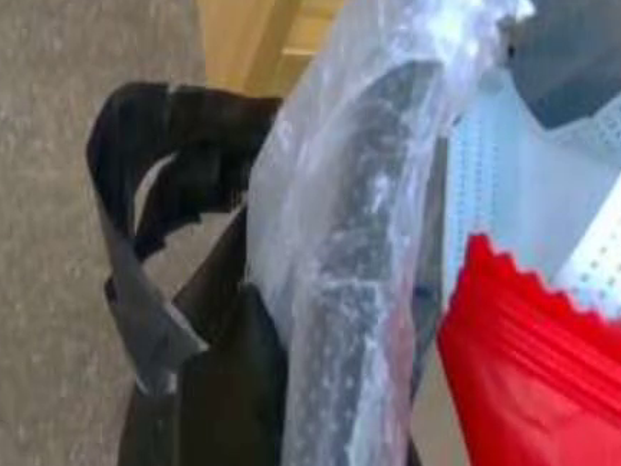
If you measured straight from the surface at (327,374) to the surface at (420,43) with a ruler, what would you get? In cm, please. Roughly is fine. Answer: 5 cm.
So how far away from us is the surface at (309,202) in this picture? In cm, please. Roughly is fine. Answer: 12 cm.
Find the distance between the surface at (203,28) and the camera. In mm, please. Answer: 500 mm.
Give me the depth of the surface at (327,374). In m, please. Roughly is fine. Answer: 0.10 m.
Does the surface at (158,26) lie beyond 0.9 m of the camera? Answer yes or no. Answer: No.
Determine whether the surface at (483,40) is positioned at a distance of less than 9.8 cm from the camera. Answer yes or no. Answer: No.
